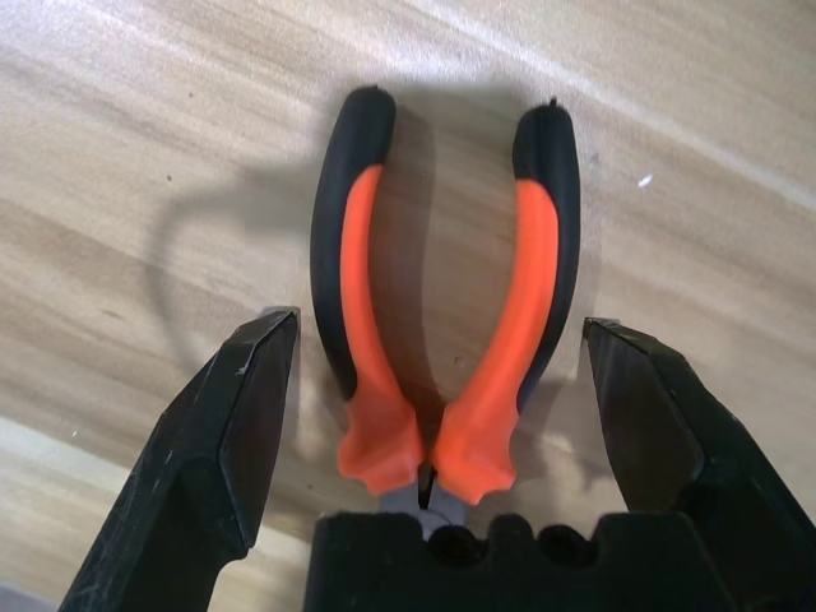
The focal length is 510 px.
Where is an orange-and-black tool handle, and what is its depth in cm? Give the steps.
Location: (380, 446)
Opposite edges: (345, 102), (377, 493)
Size in the image = sqrt((377 - 345)**2 + (493 - 102)**2) = 392 px
Real size ~ 8.7 cm
Distance = focal length * real size / size in the image = 510 * 8.7 / 392 = 11.3 cm
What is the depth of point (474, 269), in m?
0.12
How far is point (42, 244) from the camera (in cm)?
12.4
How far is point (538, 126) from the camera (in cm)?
10.4
